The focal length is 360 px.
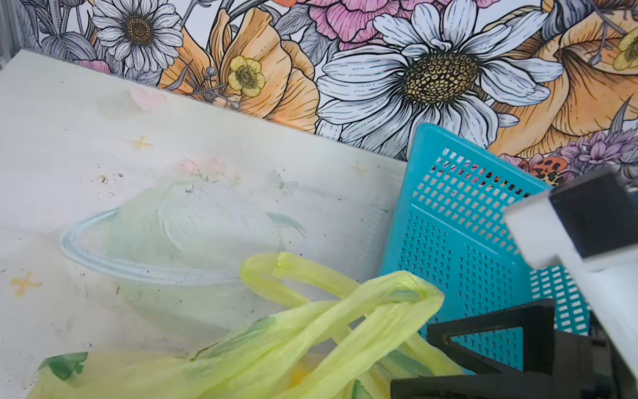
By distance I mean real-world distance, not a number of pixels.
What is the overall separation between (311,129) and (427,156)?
0.635ft

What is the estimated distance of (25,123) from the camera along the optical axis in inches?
15.06

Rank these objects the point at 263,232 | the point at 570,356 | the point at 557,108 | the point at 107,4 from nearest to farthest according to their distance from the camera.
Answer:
1. the point at 570,356
2. the point at 263,232
3. the point at 107,4
4. the point at 557,108

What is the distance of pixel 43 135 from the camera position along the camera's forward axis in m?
0.383

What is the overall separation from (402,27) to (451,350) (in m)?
0.419

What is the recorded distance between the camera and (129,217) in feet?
1.198

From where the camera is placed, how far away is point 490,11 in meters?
0.550

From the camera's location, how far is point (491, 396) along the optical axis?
0.190 metres

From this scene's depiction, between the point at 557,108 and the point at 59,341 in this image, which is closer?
the point at 59,341

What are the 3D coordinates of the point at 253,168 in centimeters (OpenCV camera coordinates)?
(-9.6, -3.9, 49.9)

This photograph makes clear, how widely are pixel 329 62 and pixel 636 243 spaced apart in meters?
0.451

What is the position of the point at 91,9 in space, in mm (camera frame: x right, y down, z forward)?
(-321, -250, 474)

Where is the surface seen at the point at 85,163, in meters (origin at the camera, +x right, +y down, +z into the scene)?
(-0.273, -0.040, 0.384)

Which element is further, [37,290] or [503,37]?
[503,37]

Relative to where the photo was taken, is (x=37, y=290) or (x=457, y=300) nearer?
(x=37, y=290)

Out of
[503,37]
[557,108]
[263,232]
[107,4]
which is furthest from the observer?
[557,108]

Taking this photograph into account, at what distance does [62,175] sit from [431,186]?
484mm

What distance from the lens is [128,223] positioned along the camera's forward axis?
36.0cm

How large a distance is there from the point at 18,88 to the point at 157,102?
6.93 inches

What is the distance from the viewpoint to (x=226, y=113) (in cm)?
55.6

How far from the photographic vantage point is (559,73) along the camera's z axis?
62.2 centimetres

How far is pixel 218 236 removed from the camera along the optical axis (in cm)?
40.1

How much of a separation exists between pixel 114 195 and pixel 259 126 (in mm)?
256
